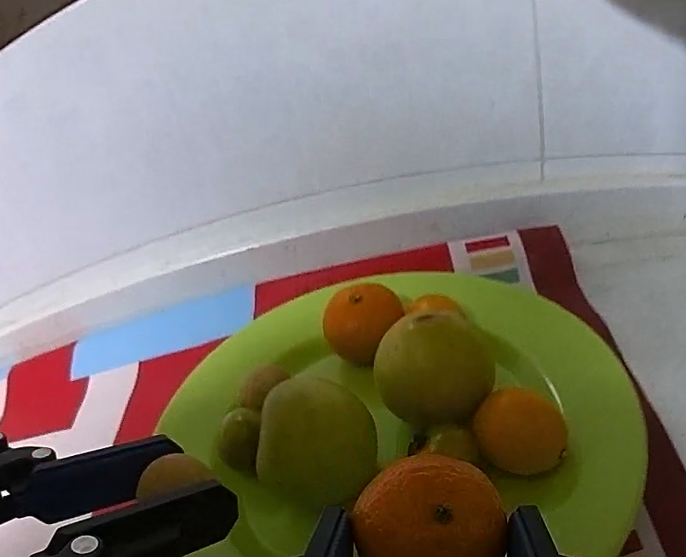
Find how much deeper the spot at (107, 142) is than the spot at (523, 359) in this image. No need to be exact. 8 cm
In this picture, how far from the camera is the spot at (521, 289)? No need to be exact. 24 cm
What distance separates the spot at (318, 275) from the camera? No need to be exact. 31 cm
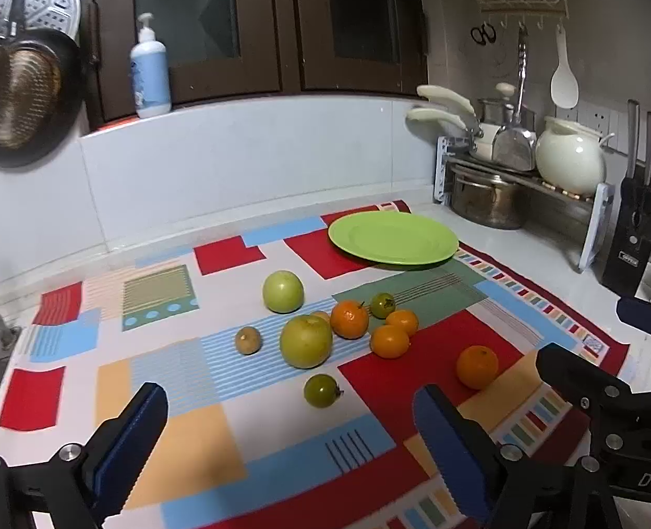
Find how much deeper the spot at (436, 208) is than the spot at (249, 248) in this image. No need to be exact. 20 cm
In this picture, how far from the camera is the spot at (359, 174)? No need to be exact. 65 cm
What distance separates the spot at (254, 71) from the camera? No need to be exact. 52 cm
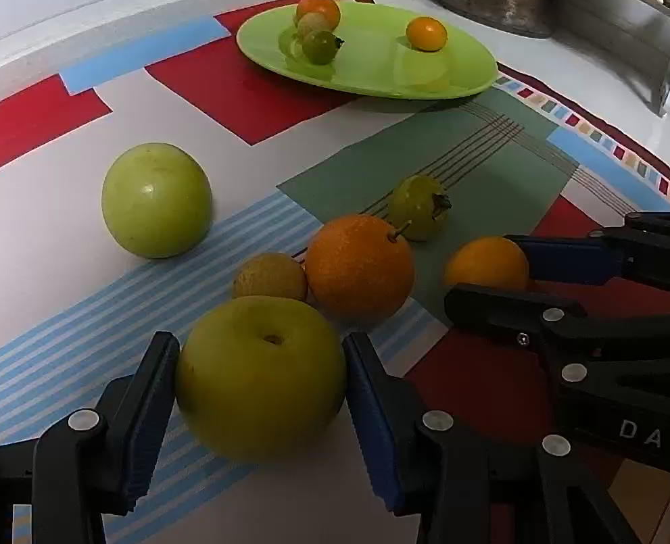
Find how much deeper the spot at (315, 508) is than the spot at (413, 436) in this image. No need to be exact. 4 cm
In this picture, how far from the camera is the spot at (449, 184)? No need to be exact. 22 cm
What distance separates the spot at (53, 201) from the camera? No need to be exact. 19 cm
